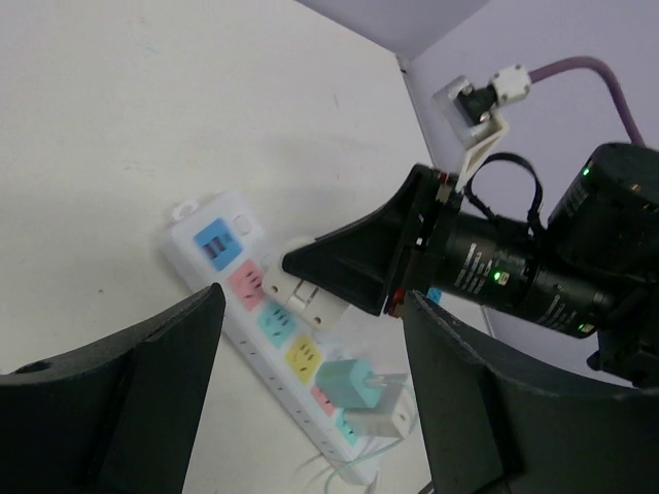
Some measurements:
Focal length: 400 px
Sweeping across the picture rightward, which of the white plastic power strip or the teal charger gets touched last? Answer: the teal charger
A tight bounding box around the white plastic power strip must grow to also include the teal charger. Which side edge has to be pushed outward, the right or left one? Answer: right
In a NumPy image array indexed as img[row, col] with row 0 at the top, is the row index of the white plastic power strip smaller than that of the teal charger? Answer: yes
